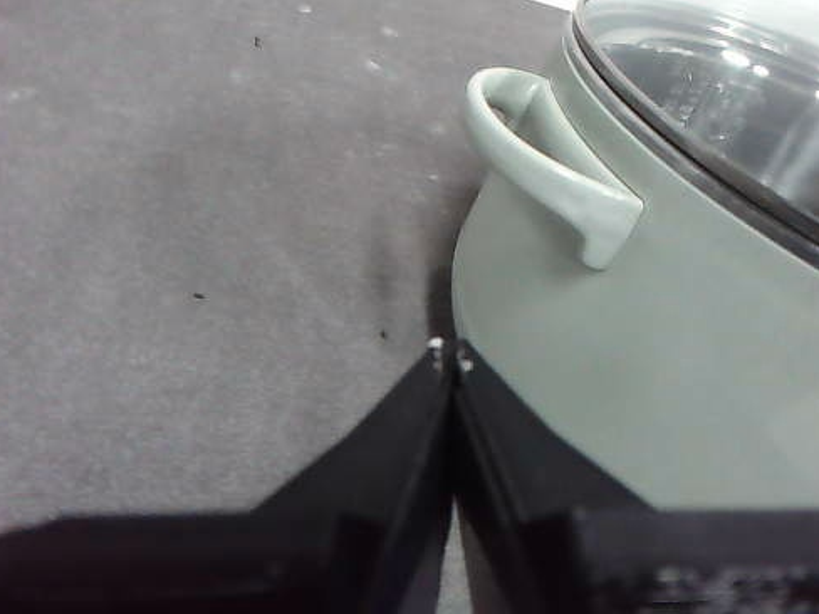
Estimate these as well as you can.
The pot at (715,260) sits 3.8 in from the gripper's fingertips.
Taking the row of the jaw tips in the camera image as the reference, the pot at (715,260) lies above it.
